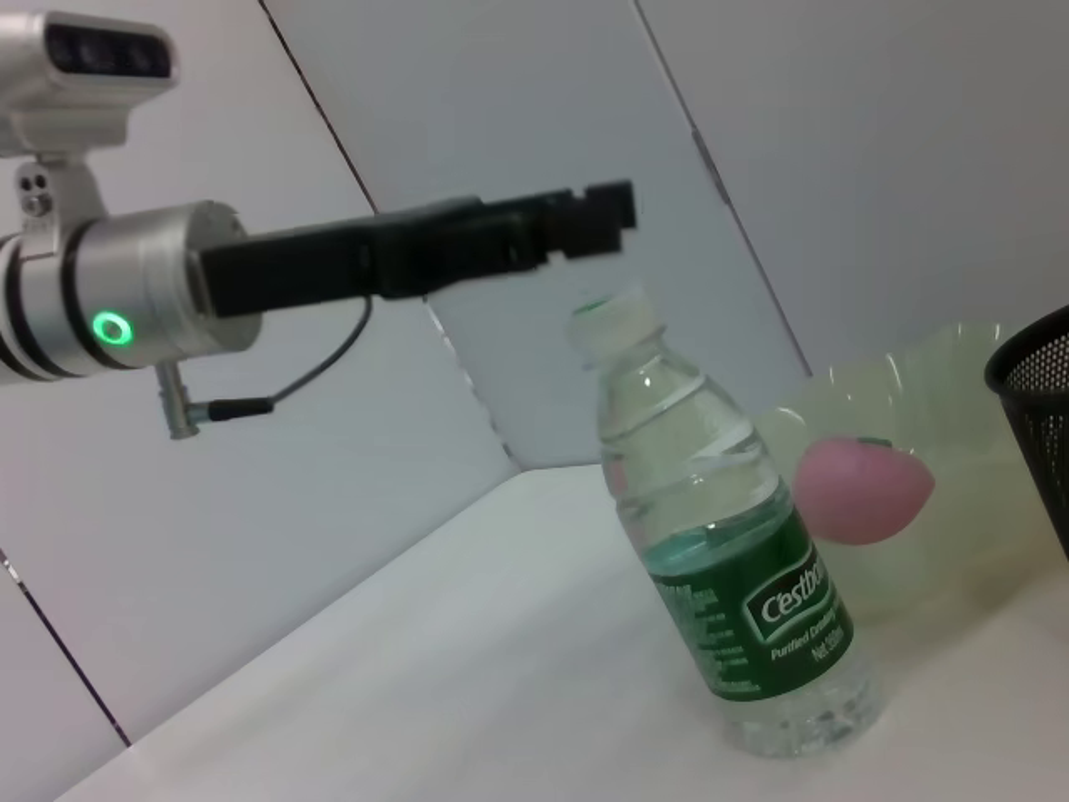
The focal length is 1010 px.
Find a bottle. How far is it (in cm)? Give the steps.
Position in the image: (710, 522)
Endpoints: (600, 300), (826, 746)
Apparent size = sqrt((826 - 600)^2 + (746 - 300)^2) = 500 px
Actual size: about 18.0 cm
Distance from the camera = focal length * actual size / apparent size = 1010 * 18.0 / 500 = 36.4 cm
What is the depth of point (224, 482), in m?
0.85
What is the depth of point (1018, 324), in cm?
51.5
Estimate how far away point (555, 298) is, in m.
0.80
